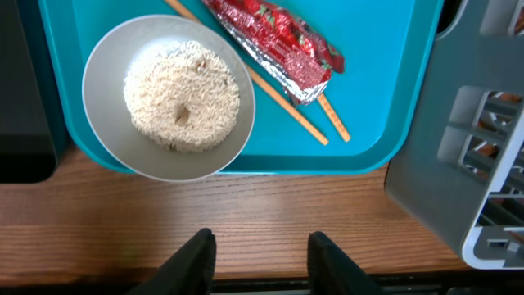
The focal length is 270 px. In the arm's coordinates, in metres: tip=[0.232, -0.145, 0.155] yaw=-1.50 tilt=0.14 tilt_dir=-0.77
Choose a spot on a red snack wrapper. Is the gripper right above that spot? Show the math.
Red snack wrapper: at (290, 49)
Spot straight below the gripper: (246, 138)
Gap right in the image ≈ 0.035 m
Gap up in the image ≈ 0.064 m
Image right, in the arm's axes = (cos(yaw), sin(yaw)) = (cos(-1.50), sin(-1.50)) = (0.071, -0.997)
Image up, in the arm's axes = (-sin(yaw), cos(yaw)) = (0.997, 0.071)
Move = gap right × image right + gap up × image up = 0.035 × (0.071, -0.997) + 0.064 × (0.997, 0.071) = (0.066, -0.030) m
New position = tip + move = (0.232, -0.145) + (0.066, -0.030) = (0.298, -0.175) m
Distance to move = √(0.066² + (-0.030)²) = 0.072 m
Lined up (within 0.02 m)? 0.072 ≥ 0.02, so no
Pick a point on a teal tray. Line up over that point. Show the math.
Teal tray: at (379, 29)
Spot straight below the gripper: (246, 138)
Gap right in the image ≈ 0.117 m
Gap up in the image ≈ 0.080 m
Image right, in the arm's axes = (cos(yaw), sin(yaw)) = (cos(-1.50), sin(-1.50)) = (0.071, -0.997)
Image up, in the arm's axes = (-sin(yaw), cos(yaw)) = (0.997, 0.071)
Move = gap right × image right + gap up × image up = 0.117 × (0.071, -0.997) + 0.080 × (0.997, 0.071) = (0.088, -0.111) m
New position = tip + move = (0.232, -0.145) + (0.088, -0.111) = (0.320, -0.256) m
Distance to move = √(0.088² + (-0.111)²) = 0.142 m
Lined up to begin with (within 0.02 m)? 0.142 ≥ 0.02, so no
